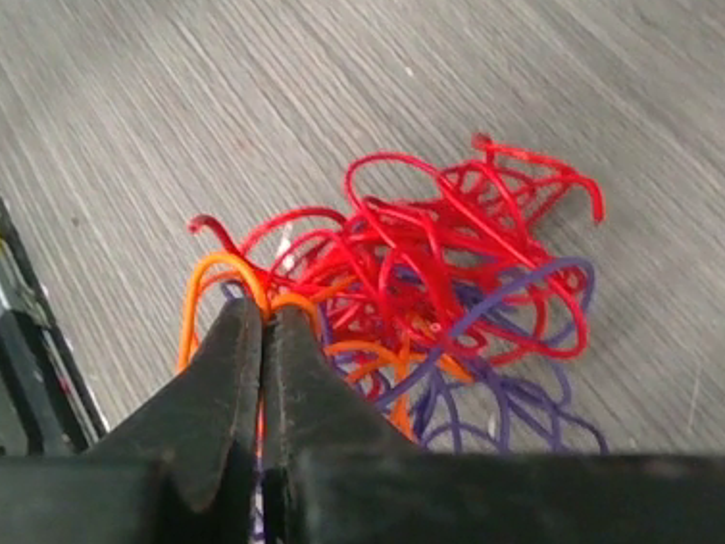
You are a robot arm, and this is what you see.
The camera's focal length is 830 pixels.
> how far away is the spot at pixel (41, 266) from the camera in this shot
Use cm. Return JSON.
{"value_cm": 35.7}
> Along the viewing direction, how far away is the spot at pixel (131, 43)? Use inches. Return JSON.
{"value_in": 14.5}
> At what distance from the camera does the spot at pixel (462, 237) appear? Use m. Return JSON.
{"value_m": 0.258}
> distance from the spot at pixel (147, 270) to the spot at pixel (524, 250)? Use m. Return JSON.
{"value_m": 0.156}
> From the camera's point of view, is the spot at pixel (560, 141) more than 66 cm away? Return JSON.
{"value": false}
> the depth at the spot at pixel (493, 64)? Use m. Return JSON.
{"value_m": 0.299}
